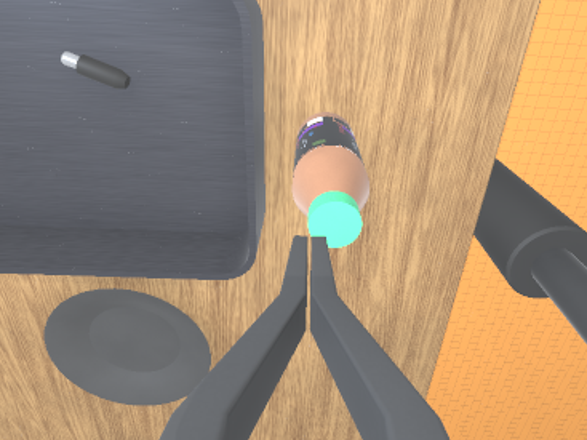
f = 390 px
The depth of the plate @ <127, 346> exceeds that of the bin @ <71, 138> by 12.7 centimetres.
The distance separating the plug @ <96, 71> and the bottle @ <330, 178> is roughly 21.4 centimetres.
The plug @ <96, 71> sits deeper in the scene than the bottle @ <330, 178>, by 7.7 centimetres.
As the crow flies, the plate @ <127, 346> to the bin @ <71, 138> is 25.6 centimetres.
